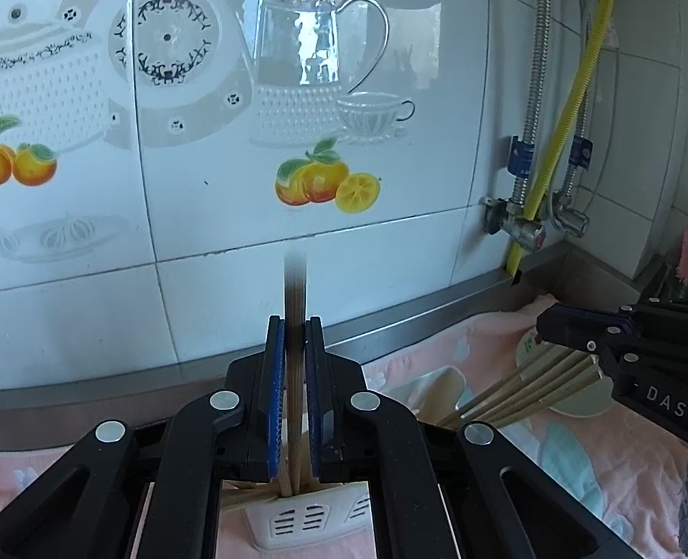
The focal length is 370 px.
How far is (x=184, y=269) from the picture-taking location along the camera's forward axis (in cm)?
27.0

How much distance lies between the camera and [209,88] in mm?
210

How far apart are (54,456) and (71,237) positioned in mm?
239

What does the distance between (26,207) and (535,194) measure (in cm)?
55.2

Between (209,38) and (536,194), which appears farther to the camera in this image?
(536,194)

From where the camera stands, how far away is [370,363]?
40.8cm

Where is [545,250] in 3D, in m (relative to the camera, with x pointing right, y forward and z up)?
(0.349, 0.565, 0.039)

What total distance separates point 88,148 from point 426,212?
0.313m

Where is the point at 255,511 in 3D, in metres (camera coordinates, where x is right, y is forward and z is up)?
(-0.051, 0.202, -0.154)

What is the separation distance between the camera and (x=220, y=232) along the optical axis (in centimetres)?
27.0

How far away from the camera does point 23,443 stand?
0.775 ft

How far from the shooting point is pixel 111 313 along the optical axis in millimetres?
255

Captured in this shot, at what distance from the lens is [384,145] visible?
305mm

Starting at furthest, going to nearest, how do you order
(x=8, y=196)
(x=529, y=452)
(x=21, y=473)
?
(x=529, y=452), (x=21, y=473), (x=8, y=196)

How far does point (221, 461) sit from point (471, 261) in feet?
1.463

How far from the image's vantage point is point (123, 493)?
5.2 centimetres

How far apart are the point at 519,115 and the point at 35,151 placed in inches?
19.00

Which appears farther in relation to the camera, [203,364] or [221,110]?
[203,364]

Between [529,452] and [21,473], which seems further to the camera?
[529,452]

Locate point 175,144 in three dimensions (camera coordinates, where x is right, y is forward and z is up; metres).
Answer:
(-0.113, 0.218, 0.090)

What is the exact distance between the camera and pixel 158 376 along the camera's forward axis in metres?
0.297

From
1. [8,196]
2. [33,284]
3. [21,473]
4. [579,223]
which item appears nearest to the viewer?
[8,196]

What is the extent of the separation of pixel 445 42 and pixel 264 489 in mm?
382
